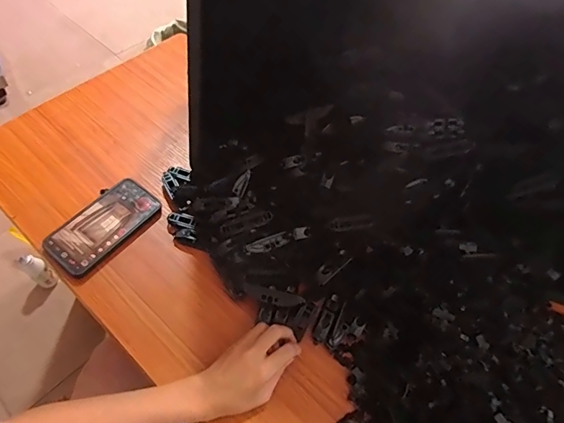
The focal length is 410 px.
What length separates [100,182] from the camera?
65.7 centimetres

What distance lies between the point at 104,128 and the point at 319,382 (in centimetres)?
53.9

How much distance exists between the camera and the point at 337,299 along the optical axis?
55.9 cm

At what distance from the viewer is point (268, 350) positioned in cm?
47.8

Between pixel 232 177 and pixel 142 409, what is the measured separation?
0.335 m

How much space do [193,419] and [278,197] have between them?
1.053 ft

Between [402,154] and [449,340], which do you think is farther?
[402,154]

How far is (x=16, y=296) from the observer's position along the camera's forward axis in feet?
3.615

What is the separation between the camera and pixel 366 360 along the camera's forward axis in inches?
20.44

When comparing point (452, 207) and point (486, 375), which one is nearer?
point (486, 375)

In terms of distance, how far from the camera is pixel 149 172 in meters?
0.671

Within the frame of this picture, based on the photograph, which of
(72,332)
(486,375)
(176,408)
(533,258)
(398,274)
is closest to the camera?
(176,408)

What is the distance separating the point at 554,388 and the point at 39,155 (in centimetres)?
77.5

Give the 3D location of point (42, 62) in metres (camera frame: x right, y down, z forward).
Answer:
(-1.111, -0.691, 1.792)

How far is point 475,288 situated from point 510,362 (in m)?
0.106

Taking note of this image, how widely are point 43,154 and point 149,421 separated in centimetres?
48.0

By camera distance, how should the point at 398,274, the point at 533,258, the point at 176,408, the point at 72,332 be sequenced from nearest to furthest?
the point at 176,408 → the point at 398,274 → the point at 533,258 → the point at 72,332

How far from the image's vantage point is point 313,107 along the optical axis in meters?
0.714

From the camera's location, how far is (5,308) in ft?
3.555

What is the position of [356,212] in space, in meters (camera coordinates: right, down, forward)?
(0.107, 0.001, 0.624)

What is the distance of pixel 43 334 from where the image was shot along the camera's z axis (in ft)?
3.550

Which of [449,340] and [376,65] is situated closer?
[449,340]

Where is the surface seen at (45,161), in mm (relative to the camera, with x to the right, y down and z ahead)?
(-398, -85, 655)
